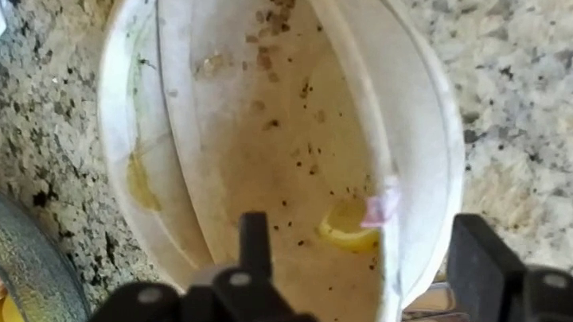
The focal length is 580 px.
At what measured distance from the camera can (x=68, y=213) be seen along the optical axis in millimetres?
475

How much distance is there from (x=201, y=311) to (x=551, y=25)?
0.668 ft

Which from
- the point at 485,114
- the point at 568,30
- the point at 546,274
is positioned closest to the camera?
the point at 546,274

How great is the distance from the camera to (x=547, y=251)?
273mm

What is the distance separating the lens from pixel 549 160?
26.4 cm

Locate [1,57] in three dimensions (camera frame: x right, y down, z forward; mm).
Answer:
(-230, -84, 467)

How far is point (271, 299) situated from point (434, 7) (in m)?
0.199

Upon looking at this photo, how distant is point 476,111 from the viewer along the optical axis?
0.276 m

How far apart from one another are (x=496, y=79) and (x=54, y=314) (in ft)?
1.008

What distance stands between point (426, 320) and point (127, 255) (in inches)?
9.38

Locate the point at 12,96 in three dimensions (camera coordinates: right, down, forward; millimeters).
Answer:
(-226, -53, 474)

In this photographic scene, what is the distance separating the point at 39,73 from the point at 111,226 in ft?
0.426

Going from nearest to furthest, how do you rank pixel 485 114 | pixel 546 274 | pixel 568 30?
pixel 546 274, pixel 568 30, pixel 485 114

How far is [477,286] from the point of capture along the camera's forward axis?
144mm

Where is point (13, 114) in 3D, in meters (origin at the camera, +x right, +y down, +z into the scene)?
(-0.229, -0.039, 0.481)

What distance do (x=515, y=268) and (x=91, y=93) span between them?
1.155ft

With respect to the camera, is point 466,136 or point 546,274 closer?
point 546,274

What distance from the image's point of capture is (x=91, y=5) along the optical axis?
0.396 meters

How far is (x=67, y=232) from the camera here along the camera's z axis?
48.2 centimetres

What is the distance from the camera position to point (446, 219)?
0.186 metres

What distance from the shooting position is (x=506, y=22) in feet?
0.855

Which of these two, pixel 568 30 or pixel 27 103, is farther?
pixel 27 103
